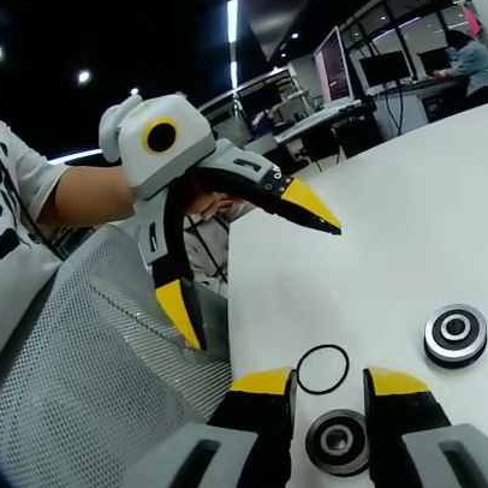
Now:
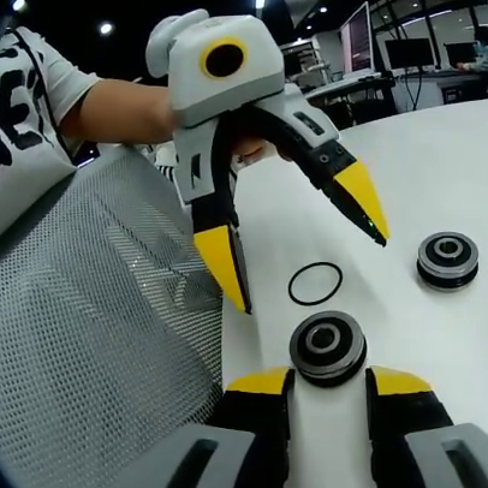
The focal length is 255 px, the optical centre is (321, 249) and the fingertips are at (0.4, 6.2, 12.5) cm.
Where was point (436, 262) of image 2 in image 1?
[446, 347]
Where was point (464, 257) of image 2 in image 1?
[473, 337]
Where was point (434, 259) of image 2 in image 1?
[443, 342]
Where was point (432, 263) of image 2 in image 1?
[440, 348]
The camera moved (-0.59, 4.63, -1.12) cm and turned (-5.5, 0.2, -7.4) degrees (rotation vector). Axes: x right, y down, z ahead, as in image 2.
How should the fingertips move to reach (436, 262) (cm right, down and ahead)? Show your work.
Same point in image 1: (446, 347)
Lens distortion: too large to triangulate
Depth ≈ 14.9 cm
Right of the camera ≈ 7.2 cm
Down from the camera ≈ 0.8 cm
Offset = (right, down, depth) - fingertips = (7.2, 0.8, 14.9) - (0.4, 6.2, 12.5) = (6.8, -5.4, 2.4) cm
Between the fingers? no
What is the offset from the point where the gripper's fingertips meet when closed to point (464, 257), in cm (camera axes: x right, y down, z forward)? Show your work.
Same point in image 1: (473, 337)
Lens distortion: too large to triangulate
Depth ≈ 14.4 cm
Right of the camera ≈ 9.1 cm
Down from the camera ≈ 0.5 cm
Offset = (right, down, depth) - fingertips = (9.1, 0.5, 14.4) - (0.4, 6.2, 12.5) = (8.7, -5.7, 1.9) cm
Between the fingers? no
